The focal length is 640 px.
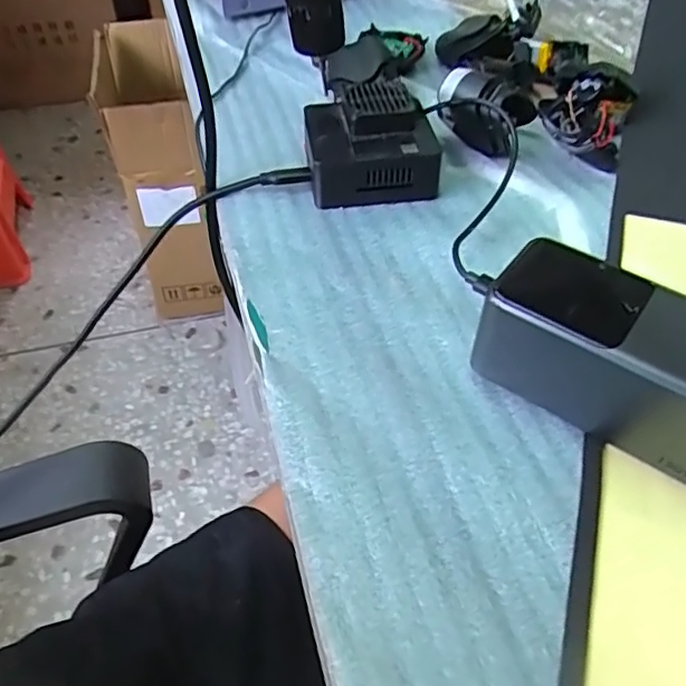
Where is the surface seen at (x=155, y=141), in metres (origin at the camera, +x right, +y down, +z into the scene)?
(-0.311, -0.336, 1.067)

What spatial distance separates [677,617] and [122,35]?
1.310m

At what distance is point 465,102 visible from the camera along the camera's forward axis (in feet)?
1.303

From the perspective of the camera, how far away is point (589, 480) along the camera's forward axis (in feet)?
0.853

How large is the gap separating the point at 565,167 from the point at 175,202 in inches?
34.92

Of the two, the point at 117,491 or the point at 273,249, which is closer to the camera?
the point at 273,249

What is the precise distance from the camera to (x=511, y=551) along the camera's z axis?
241 millimetres

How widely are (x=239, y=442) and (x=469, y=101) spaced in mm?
902

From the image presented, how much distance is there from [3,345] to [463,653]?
140.5 centimetres

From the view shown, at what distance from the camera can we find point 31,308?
4.951 feet

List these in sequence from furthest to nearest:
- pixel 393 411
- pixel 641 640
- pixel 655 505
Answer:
1. pixel 393 411
2. pixel 655 505
3. pixel 641 640

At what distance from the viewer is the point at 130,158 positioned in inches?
43.83

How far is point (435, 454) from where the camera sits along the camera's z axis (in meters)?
0.269

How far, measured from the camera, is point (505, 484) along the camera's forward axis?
0.258 meters

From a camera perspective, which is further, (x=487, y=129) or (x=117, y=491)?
(x=117, y=491)

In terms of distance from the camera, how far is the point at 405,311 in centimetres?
32.9

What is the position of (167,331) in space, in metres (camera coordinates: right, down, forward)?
(-0.382, -0.025, 1.393)

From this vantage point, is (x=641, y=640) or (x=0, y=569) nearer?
(x=641, y=640)

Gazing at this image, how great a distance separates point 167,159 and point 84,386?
0.508 metres

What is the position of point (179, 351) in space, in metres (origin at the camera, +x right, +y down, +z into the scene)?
(-0.345, 0.018, 1.350)

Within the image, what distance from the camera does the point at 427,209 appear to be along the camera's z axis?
38.8cm

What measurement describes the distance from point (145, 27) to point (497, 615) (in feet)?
4.126

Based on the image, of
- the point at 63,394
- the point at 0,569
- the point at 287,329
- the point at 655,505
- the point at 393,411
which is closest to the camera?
the point at 655,505
